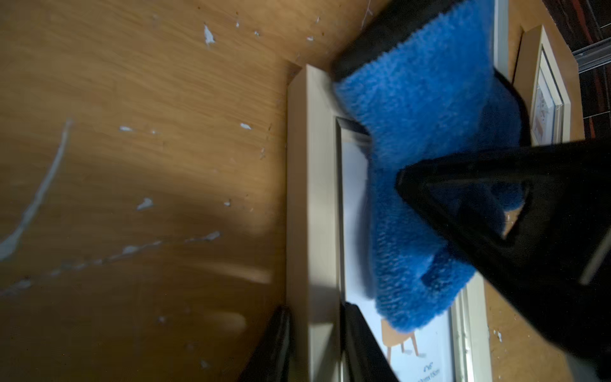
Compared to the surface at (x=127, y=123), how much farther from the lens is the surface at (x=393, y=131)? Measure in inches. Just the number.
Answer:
1
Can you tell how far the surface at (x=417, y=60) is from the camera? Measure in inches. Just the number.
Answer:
4
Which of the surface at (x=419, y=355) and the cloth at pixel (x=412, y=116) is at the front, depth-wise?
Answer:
cloth at pixel (x=412, y=116)
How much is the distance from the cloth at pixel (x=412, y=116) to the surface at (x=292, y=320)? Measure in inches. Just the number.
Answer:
4
